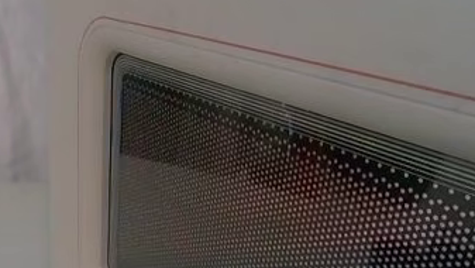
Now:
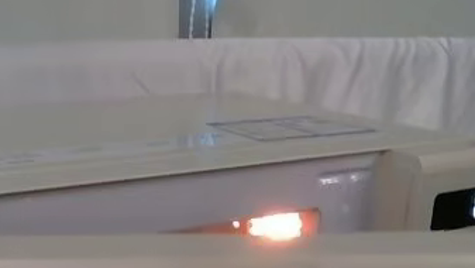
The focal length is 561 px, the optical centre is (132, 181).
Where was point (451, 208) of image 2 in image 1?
out of view
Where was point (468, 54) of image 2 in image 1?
out of view
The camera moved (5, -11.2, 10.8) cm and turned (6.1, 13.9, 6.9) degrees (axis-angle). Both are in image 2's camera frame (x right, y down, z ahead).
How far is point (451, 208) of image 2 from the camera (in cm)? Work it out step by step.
Match in image 1: out of view, so can't triangulate
Depth by eye ≈ 31.2 cm
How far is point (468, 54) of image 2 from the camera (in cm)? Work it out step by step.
Match in image 1: out of view, so can't triangulate
Depth by eye ≈ 76.8 cm
